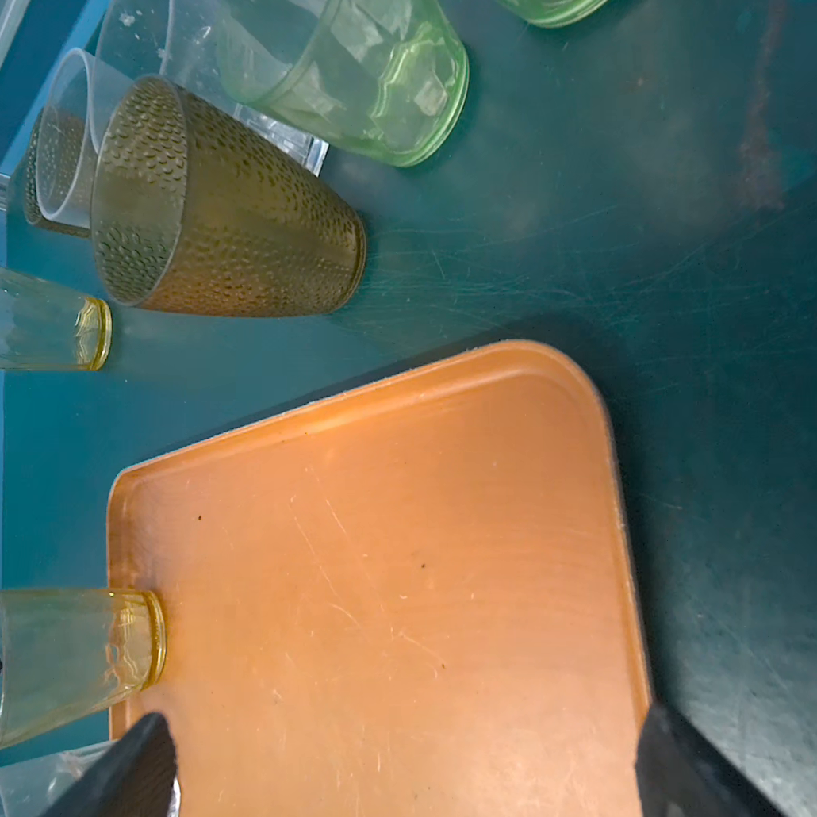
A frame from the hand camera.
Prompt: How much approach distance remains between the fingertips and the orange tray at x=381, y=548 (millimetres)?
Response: Approx. 126 millimetres.

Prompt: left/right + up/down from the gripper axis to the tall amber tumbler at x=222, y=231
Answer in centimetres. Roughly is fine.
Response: Left 6 centimetres, then up 6 centimetres.

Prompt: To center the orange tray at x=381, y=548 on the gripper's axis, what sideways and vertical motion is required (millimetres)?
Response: Left 2 millimetres, then down 60 millimetres.

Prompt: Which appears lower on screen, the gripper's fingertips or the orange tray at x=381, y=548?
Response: The gripper's fingertips.

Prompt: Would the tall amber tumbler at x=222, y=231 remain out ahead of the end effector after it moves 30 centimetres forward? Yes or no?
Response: No.

